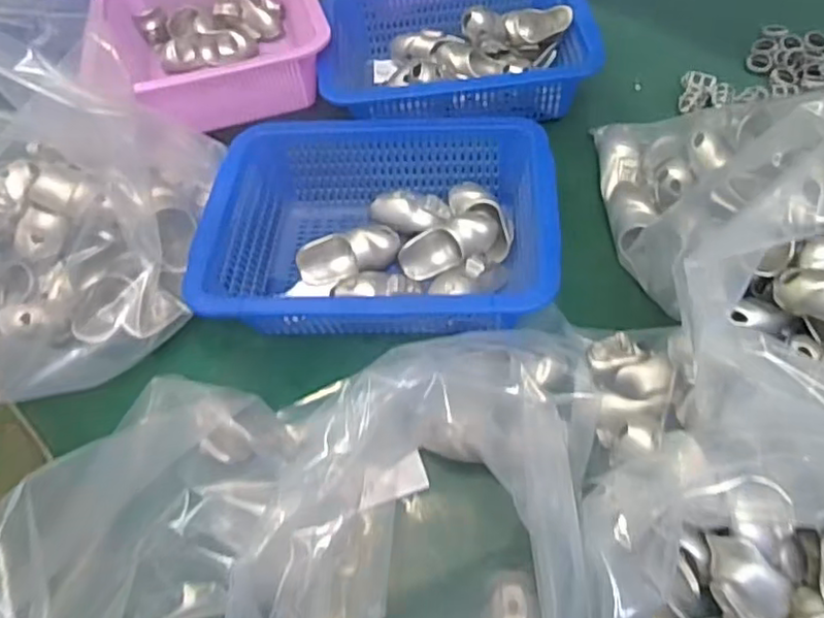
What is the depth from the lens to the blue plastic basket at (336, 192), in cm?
55.3
